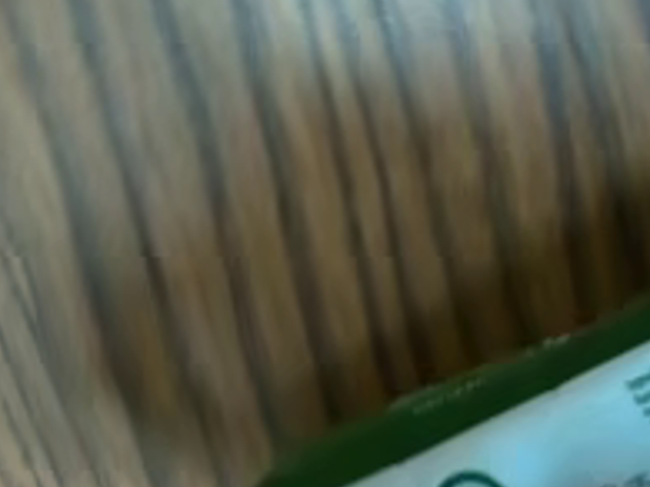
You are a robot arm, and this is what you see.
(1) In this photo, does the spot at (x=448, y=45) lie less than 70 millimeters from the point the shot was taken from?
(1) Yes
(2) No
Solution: (2)
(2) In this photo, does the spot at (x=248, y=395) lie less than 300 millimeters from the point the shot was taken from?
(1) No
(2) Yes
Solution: (2)
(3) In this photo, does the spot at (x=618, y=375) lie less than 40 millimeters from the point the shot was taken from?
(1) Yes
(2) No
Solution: (2)
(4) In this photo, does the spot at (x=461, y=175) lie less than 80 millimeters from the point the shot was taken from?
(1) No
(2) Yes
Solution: (1)
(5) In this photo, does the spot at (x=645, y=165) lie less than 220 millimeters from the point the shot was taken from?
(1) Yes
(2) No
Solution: (1)
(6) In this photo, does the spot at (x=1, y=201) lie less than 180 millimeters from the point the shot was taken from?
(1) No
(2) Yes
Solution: (2)
